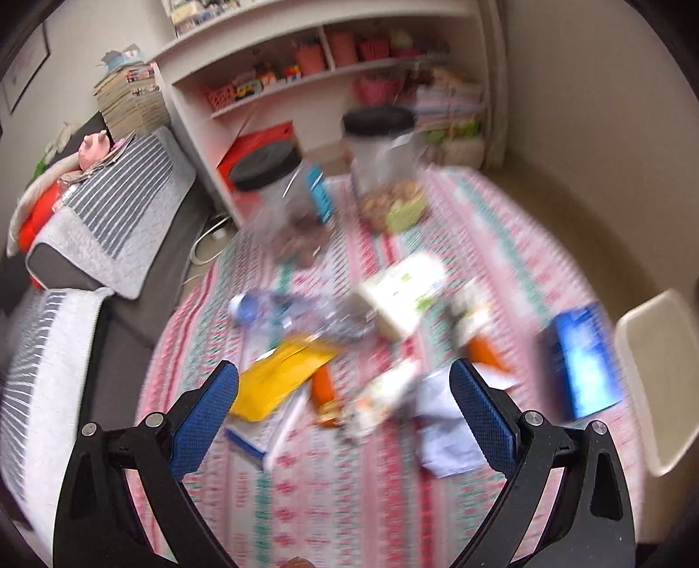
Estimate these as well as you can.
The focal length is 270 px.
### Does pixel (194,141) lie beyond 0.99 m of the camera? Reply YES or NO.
NO

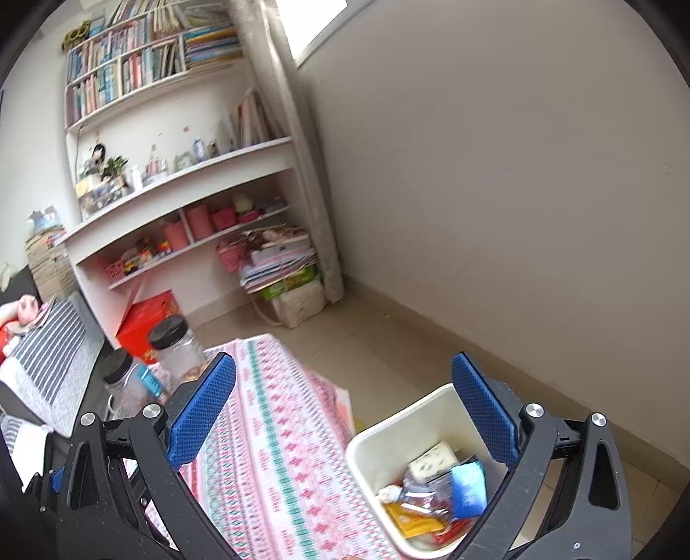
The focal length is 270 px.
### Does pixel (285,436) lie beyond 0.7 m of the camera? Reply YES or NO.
NO

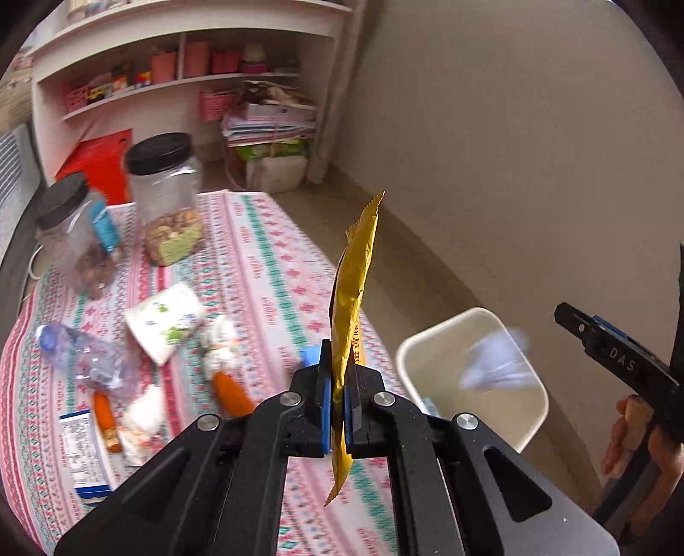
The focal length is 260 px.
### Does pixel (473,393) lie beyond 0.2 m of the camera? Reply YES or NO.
YES

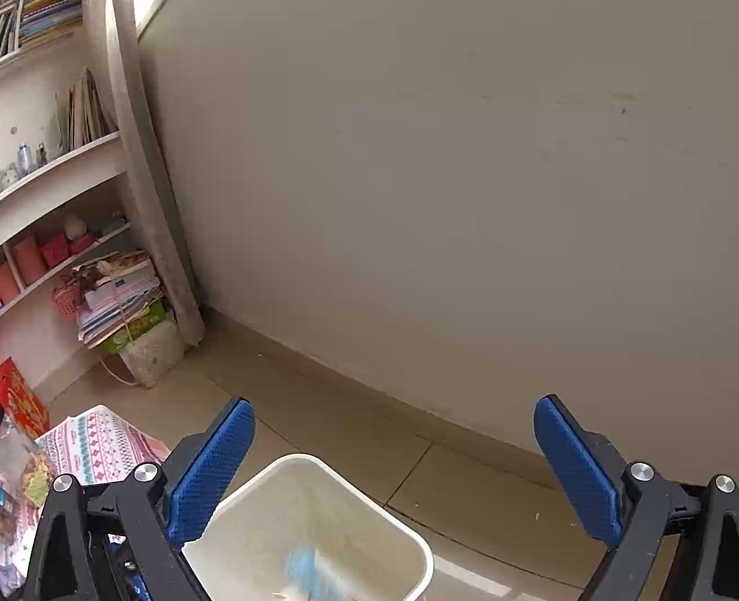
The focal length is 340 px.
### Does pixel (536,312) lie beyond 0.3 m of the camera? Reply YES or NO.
YES

